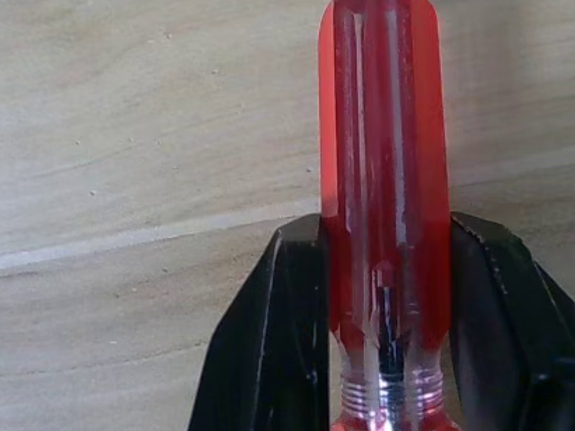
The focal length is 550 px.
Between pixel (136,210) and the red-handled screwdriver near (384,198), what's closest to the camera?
the red-handled screwdriver near (384,198)
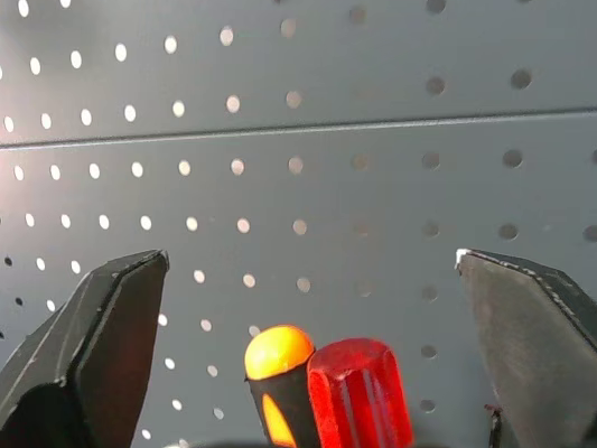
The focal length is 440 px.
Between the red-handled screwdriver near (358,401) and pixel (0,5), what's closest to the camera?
the red-handled screwdriver near (358,401)
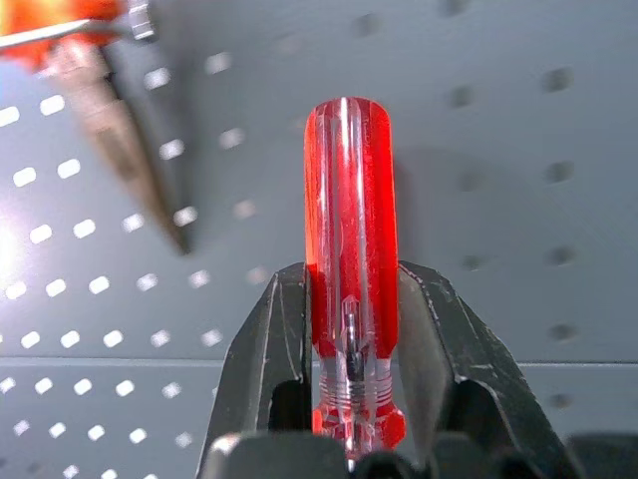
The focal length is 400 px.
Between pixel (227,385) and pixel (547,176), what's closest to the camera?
pixel (227,385)
